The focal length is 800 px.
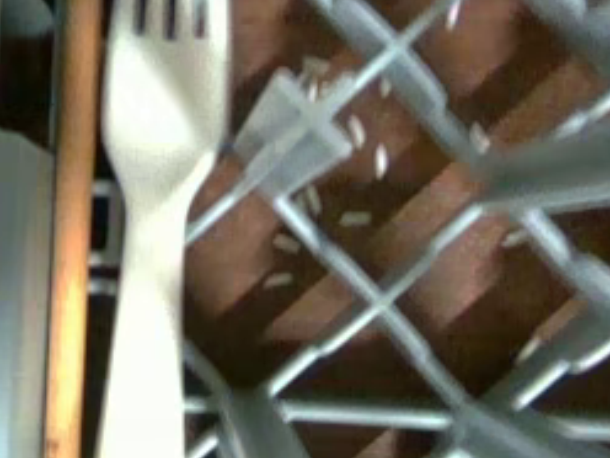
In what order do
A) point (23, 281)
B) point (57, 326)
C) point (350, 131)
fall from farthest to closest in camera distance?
1. point (350, 131)
2. point (57, 326)
3. point (23, 281)

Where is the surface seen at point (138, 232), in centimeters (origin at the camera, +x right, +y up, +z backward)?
(-3.5, -0.1, -16.8)

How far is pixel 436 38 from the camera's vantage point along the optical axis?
7.85 inches

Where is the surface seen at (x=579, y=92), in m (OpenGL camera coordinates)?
(0.060, 0.031, -0.204)

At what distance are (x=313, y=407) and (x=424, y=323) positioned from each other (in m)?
0.037

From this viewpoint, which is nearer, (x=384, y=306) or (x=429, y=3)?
(x=384, y=306)

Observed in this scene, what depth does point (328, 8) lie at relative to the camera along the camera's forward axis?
0.182 m

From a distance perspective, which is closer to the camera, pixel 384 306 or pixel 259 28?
pixel 384 306

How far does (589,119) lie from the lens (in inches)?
7.54

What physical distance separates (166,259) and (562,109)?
9.9 centimetres

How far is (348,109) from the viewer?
0.193m

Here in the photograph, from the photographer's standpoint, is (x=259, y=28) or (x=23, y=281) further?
(x=259, y=28)

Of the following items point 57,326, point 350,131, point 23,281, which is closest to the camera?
point 23,281

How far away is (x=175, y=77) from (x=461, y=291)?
0.085 metres

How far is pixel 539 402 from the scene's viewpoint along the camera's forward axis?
0.636ft

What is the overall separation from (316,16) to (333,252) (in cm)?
5.8

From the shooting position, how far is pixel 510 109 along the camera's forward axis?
0.202 metres

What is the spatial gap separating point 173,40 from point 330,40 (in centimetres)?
4.2

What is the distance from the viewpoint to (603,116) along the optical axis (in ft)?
0.664

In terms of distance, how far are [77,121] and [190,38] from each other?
0.030 meters

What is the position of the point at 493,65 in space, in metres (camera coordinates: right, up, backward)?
(0.041, 0.037, -0.202)

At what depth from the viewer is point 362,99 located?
194mm

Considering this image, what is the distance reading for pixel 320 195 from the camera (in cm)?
19.1
